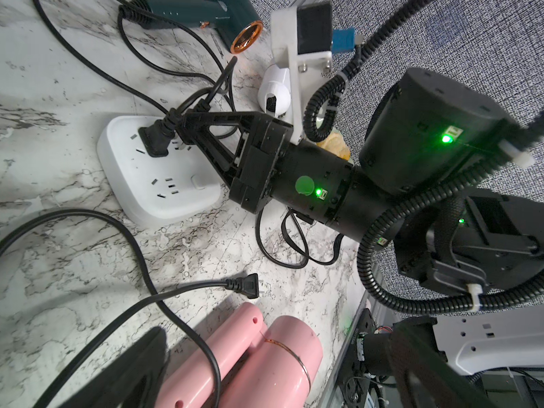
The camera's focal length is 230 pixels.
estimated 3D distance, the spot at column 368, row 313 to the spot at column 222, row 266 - 38.3 cm.
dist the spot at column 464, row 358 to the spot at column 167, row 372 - 36.3 cm.
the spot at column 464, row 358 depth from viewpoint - 29.5 cm.
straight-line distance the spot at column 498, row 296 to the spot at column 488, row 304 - 0.8 cm.
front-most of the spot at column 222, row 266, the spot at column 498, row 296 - The spot at column 498, row 296.
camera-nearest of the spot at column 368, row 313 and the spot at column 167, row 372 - The spot at column 167, row 372.
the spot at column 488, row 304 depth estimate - 13.8 cm.
